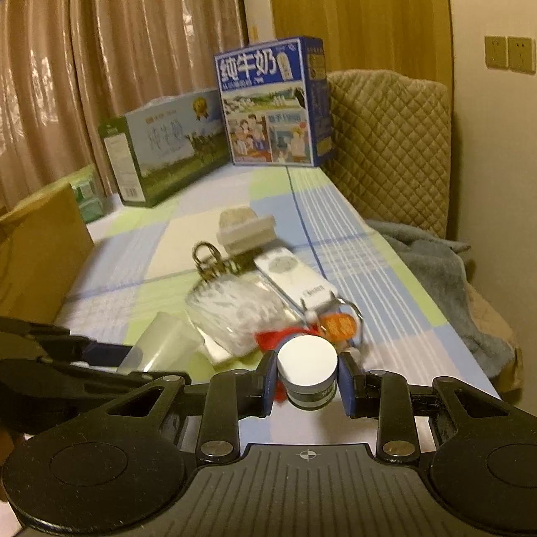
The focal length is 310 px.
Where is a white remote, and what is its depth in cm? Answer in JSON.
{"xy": [304, 288], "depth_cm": 29.6}
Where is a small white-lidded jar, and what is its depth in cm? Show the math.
Location: (307, 359)
Opposite edges: (307, 334), (307, 409)
Apparent span = 409 − 334 = 75 px
Real span ≈ 3.3 cm
Distance from the camera = focal length × real span / apparent span = 310 × 3.3 / 75 = 13.6 cm
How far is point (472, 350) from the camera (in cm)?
56.0
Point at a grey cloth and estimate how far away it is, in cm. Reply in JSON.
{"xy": [431, 258], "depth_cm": 69.3}
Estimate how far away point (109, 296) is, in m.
0.35
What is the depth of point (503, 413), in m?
0.07
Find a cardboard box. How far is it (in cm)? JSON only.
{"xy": [272, 86], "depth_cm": 53.0}
